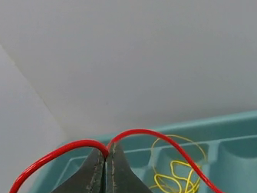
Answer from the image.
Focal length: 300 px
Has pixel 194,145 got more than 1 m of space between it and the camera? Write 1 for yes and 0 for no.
0
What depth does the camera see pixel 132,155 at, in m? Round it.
about 0.66 m
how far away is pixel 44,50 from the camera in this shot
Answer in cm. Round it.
about 70 cm
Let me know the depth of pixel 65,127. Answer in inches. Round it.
about 35 in
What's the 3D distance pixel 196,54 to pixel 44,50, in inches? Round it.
about 14 in
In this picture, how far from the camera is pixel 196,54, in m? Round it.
about 0.53 m
